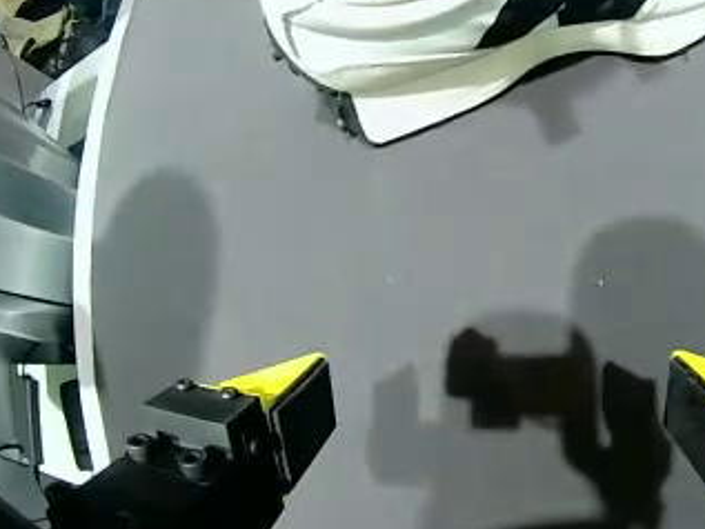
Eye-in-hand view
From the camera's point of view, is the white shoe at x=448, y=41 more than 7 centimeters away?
yes
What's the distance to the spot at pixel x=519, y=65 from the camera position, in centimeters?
20.1
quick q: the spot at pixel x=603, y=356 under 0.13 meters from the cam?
no
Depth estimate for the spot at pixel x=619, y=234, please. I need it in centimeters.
18.5
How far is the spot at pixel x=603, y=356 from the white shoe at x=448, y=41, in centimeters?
15.1
